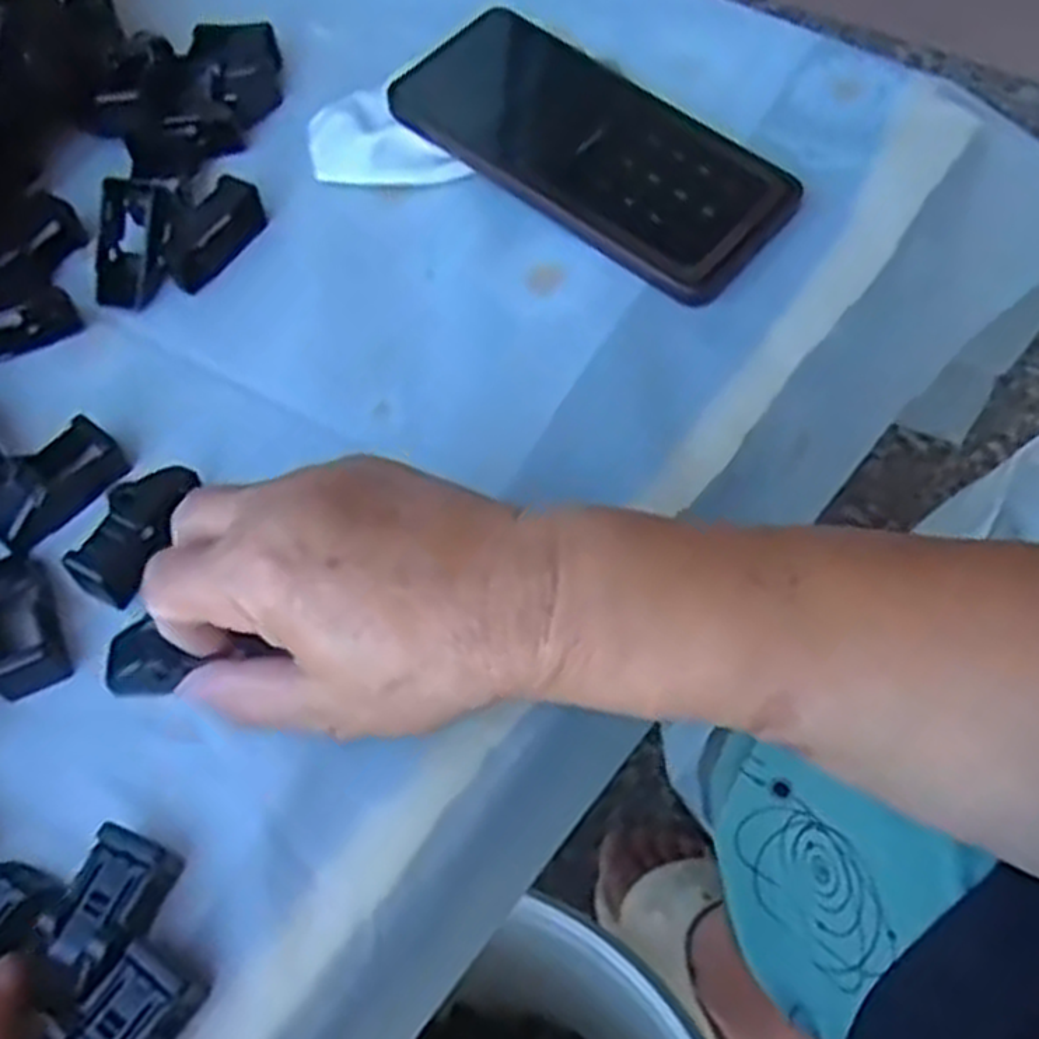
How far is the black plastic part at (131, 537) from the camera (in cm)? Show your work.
Opposite edges: (181, 466), (94, 597)
Real size ≈ 5.2 cm
Size in the image = √((181 − 94)² + (597 − 466)²) = 157 px
Focal length ≈ 1090 px
Distance = focal length × real size ÷ size in the image = 1090 × 5.2 ÷ 157 = 36.1 cm
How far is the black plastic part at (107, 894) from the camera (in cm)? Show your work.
Opposite edges: (144, 836), (71, 966)
Real size ≈ 4.1 cm
Size in the image = √((144 − 71)² + (966 − 836)²) = 149 px
Distance = focal length × real size ÷ size in the image = 1090 × 4.1 ÷ 149 = 30.0 cm
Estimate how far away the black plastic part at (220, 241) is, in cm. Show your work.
Opposite edges: (168, 272), (256, 187)
Real size ≈ 4.9 cm
Size in the image = √((256 − 168)² + (272 − 187)²) = 122 px
Distance = focal length × real size ÷ size in the image = 1090 × 4.9 ÷ 122 = 43.8 cm
